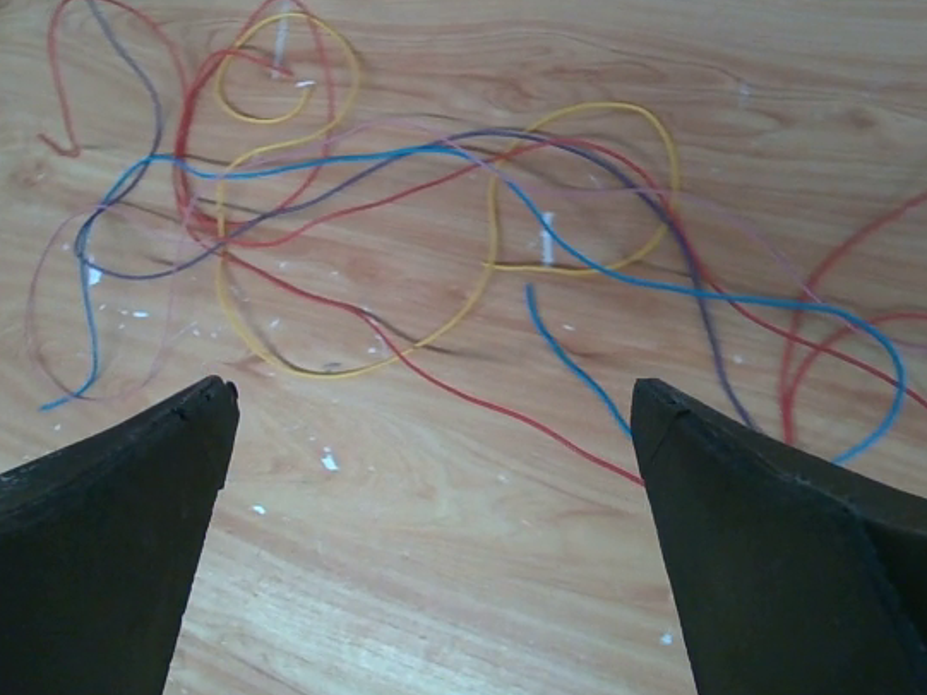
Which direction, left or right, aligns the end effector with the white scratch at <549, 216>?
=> right
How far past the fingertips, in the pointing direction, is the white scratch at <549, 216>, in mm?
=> 144 millimeters
